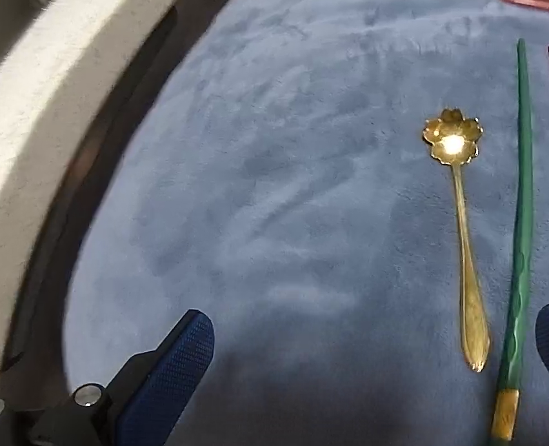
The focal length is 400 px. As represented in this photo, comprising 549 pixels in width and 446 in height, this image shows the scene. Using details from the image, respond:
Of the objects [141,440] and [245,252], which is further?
[245,252]

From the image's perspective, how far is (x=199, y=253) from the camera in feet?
0.62

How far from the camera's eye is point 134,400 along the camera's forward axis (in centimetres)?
7.9

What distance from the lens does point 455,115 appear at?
0.17m

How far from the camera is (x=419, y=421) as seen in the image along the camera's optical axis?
0.13 metres

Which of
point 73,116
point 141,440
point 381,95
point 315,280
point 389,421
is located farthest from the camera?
point 73,116

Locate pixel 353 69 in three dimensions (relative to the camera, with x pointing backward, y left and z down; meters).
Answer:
(-0.208, -0.042, -0.086)

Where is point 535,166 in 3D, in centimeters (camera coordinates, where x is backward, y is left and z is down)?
(-16.0, -12.5, -2.6)

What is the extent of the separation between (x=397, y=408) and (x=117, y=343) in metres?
0.13

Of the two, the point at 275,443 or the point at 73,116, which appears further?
the point at 73,116

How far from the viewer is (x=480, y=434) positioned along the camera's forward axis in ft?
0.41

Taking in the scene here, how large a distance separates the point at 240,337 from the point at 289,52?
16.6 cm

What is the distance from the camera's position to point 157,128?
23.2cm

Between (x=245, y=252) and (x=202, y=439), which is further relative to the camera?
(x=245, y=252)

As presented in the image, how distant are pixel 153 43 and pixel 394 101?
198mm

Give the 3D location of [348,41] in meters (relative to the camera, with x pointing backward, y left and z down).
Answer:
(-0.222, -0.041, -0.111)

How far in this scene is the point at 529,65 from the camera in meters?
0.18

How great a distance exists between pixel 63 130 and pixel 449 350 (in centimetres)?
24.0

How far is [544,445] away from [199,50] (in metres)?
0.31

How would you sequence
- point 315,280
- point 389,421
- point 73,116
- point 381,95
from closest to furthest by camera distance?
1. point 389,421
2. point 315,280
3. point 381,95
4. point 73,116

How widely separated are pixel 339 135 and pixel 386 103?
3.1cm

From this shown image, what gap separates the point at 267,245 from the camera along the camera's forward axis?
0.18 m

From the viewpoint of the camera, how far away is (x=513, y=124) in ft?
0.56
